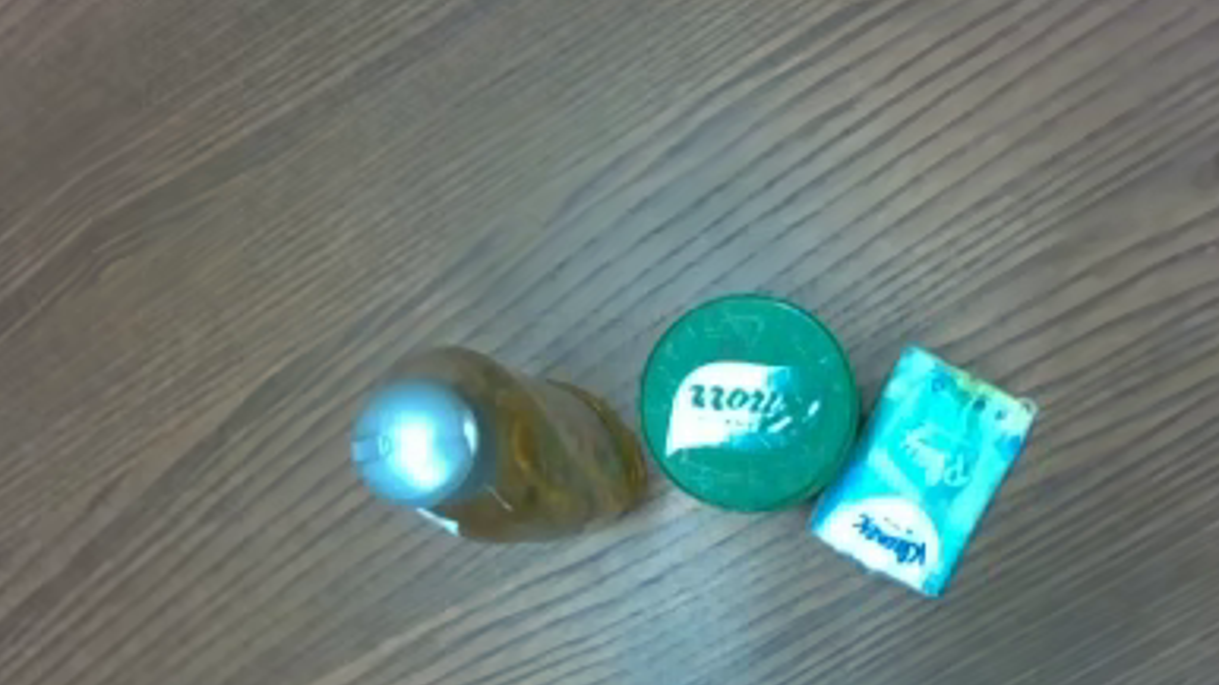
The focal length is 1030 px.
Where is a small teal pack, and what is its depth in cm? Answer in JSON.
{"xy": [904, 503], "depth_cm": 34.7}
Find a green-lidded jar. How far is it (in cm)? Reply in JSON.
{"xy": [750, 389], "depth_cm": 29.7}
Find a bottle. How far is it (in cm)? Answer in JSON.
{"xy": [491, 446], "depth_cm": 24.0}
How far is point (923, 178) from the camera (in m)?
0.375
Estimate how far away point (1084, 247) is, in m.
0.365
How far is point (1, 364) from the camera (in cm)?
44.6
